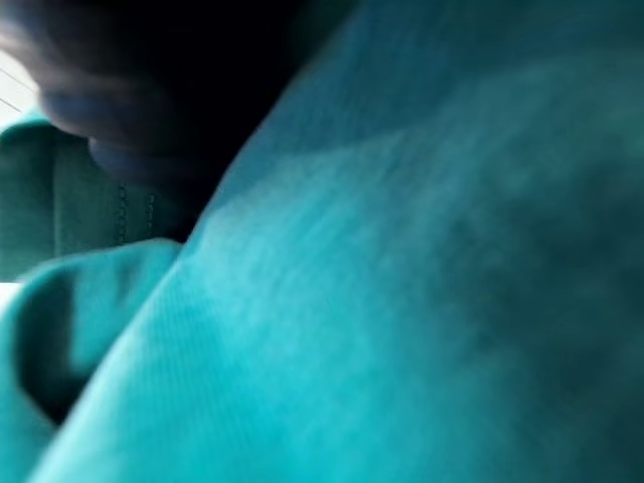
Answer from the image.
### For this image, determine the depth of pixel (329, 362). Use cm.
3.8

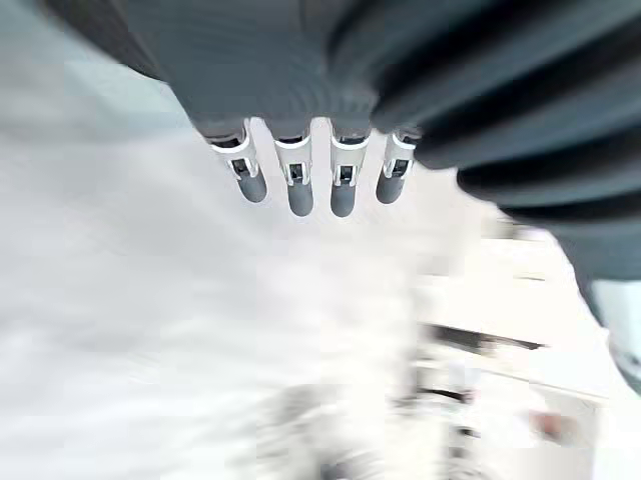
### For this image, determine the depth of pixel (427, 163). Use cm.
9.7

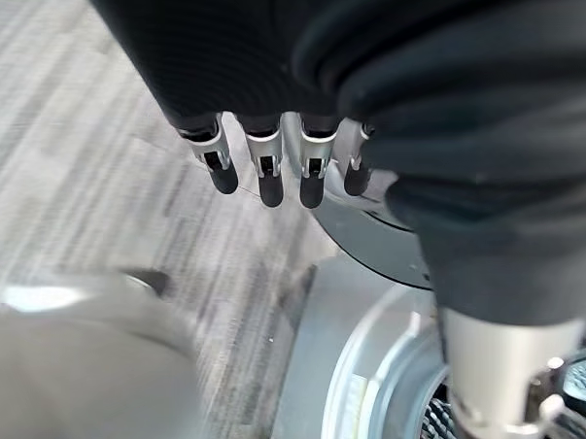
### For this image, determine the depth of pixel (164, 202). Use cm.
58.7

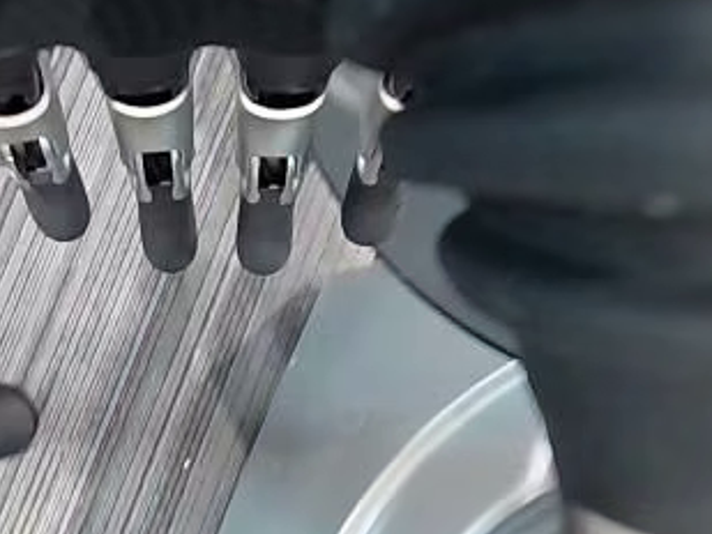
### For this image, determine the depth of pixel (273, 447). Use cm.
54.1

